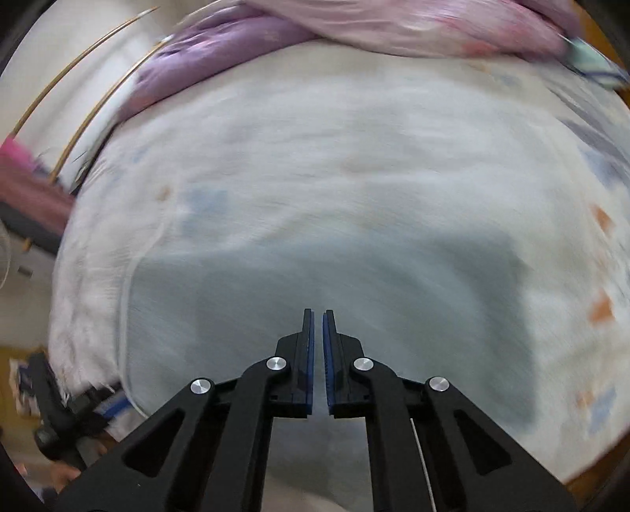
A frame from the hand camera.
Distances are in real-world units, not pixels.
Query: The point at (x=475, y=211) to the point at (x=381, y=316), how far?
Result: 14.9 centimeters
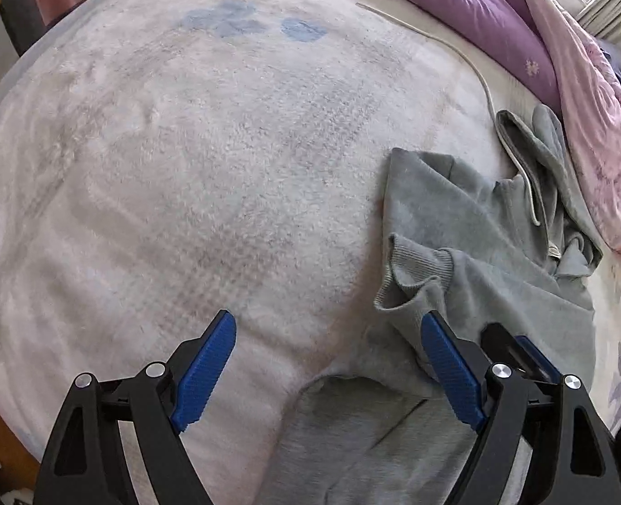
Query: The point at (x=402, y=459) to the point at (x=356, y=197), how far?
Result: 24.3 centimeters
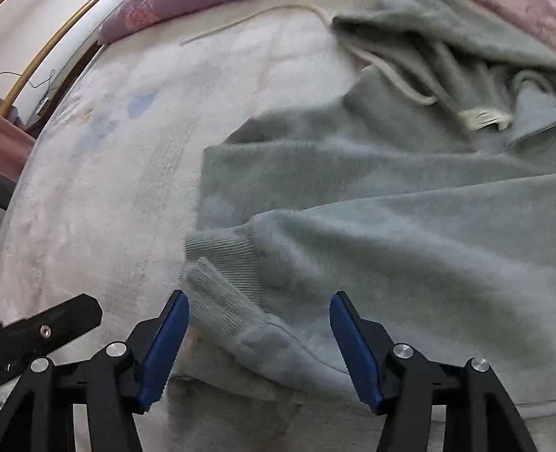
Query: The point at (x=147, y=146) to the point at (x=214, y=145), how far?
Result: 10.4 centimeters
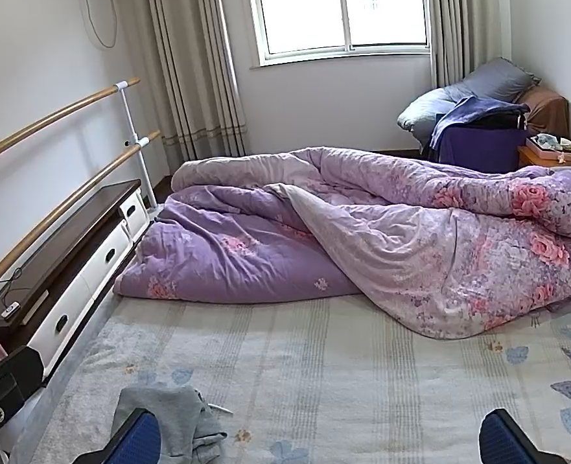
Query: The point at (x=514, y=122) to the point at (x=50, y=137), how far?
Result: 284.7 centimeters
